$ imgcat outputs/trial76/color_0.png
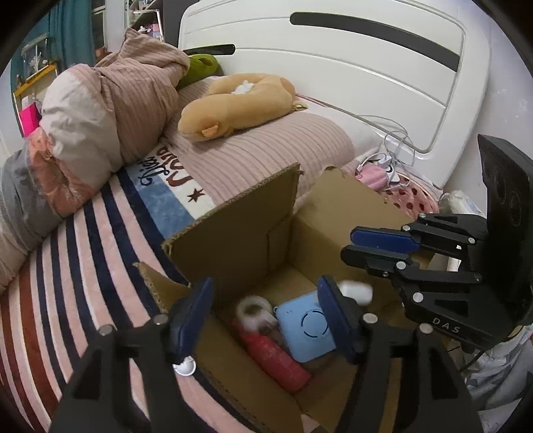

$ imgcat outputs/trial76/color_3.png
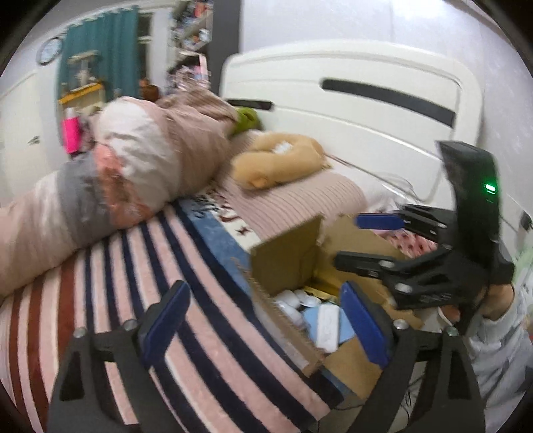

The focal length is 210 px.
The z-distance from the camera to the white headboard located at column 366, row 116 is 58.1 cm.
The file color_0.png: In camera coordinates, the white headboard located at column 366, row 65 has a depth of 37.8 cm.
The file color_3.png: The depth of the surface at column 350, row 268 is 16.1 cm.
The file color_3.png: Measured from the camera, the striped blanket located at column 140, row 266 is 43.5 cm away.
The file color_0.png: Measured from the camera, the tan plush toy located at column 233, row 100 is 37.7 cm away.
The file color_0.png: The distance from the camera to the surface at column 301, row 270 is 28.3 cm.
